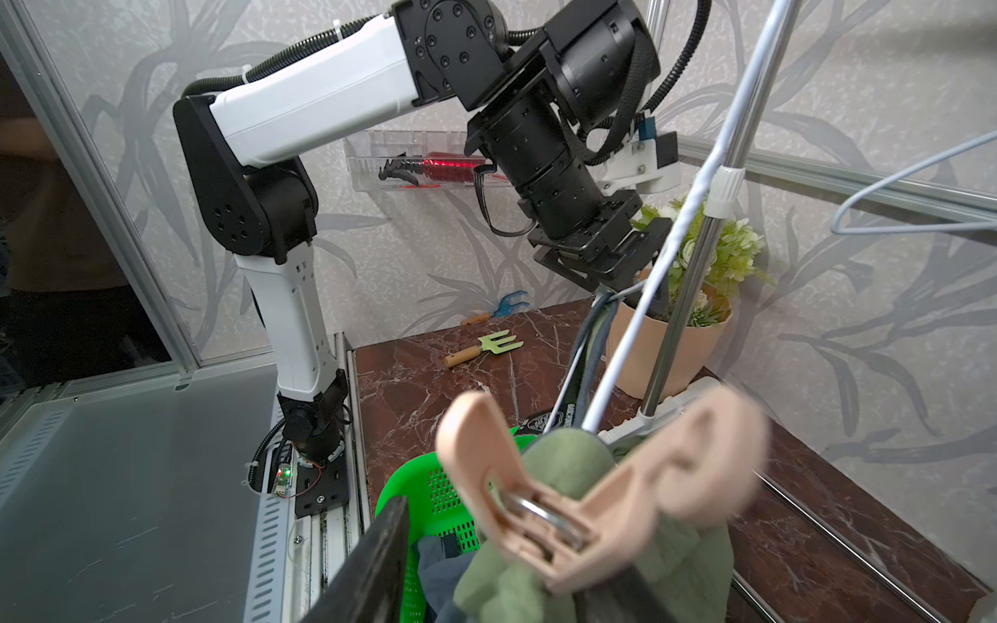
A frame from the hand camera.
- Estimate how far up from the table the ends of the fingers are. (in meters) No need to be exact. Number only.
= 0.40
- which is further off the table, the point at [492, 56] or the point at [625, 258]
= point at [492, 56]
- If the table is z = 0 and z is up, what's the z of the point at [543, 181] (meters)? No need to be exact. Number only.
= 0.42
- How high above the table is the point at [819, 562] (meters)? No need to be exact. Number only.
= 0.00
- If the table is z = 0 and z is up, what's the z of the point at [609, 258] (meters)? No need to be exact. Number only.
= 0.37
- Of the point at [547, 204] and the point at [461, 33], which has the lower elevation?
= point at [547, 204]
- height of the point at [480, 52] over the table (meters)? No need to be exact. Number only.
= 0.50
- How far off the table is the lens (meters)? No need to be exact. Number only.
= 0.49
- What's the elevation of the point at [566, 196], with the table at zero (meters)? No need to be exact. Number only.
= 0.41
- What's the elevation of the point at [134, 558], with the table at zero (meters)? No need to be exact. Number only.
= 0.00
